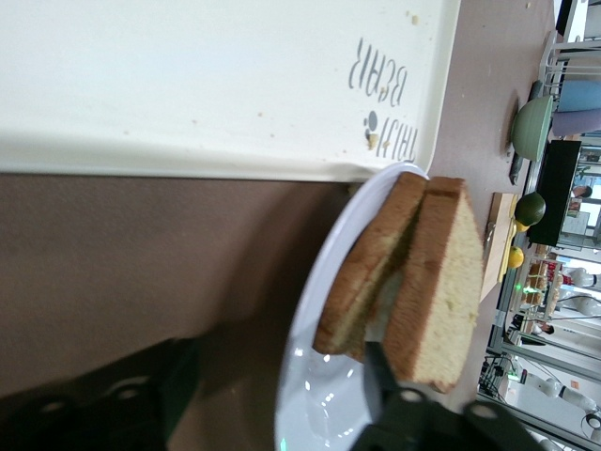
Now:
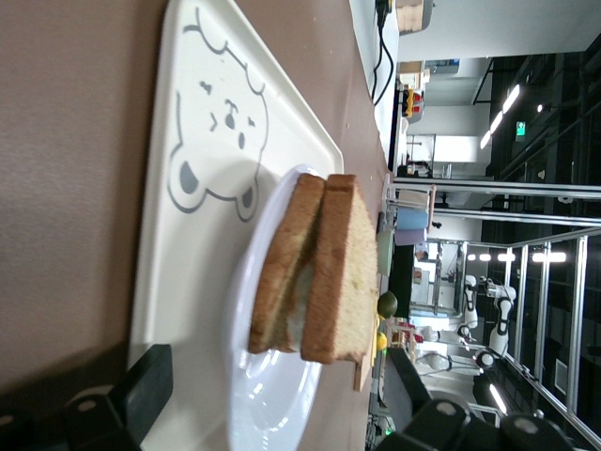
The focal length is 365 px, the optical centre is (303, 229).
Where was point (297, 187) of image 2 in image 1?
moved
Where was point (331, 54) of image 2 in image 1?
out of view
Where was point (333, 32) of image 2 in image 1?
out of view
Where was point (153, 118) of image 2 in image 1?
out of view
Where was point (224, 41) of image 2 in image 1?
out of view
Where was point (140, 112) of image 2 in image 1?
out of view
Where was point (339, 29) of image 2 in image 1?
out of view
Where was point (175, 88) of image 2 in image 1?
out of view
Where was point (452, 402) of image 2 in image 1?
on the gripper
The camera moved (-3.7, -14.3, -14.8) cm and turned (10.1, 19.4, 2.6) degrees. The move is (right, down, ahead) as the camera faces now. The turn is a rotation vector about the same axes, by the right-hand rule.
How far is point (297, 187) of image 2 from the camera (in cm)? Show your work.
Same point in image 1: it moved, so can't triangulate
Depth ≈ 24.0 cm
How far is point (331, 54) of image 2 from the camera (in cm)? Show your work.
Same point in image 1: out of view, so can't triangulate
Depth ≈ 45.1 cm
